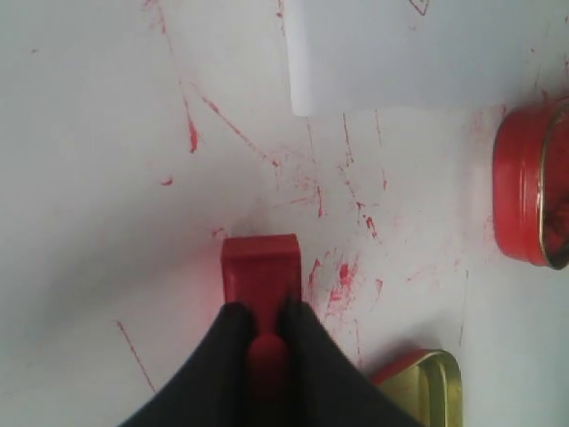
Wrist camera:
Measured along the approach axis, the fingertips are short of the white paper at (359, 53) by 7.3 cm.
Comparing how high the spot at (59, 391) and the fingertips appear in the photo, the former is lower.
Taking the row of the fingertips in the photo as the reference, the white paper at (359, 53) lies above it.
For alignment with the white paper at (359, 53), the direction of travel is right.
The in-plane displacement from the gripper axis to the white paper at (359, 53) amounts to 3.3 cm right and 6.5 cm up.
